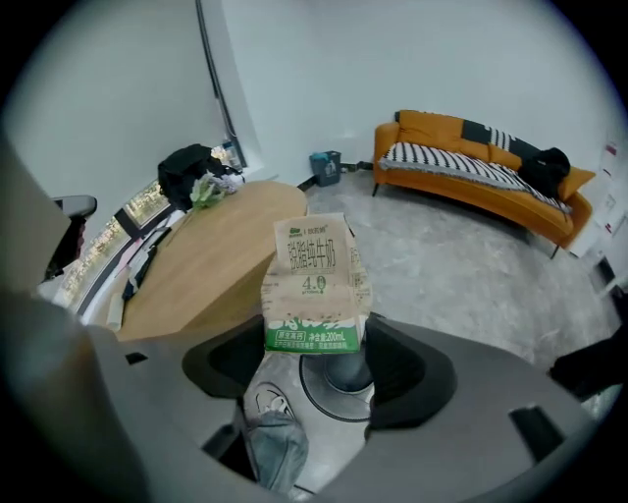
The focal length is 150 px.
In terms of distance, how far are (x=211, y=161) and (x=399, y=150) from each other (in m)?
1.176

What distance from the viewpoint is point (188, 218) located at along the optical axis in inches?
16.00

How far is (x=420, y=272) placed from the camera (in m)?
0.627

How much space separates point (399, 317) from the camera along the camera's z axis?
518mm

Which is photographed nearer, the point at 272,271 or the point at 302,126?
the point at 272,271

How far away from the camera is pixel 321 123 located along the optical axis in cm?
118.9

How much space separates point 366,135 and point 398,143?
54.2 cm

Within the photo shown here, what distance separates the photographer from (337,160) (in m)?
1.242

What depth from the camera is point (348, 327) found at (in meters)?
0.075

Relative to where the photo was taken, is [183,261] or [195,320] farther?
[183,261]

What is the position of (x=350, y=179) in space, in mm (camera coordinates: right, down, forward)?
(350, -714, 1410)

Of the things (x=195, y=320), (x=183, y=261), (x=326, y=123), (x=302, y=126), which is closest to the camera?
(x=195, y=320)

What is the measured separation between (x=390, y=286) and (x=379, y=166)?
0.766 m

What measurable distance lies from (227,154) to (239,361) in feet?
3.839

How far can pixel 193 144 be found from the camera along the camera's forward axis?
2.064 feet

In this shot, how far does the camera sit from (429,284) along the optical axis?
579 mm

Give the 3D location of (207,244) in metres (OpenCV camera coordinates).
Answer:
(-0.242, -0.012, 0.289)
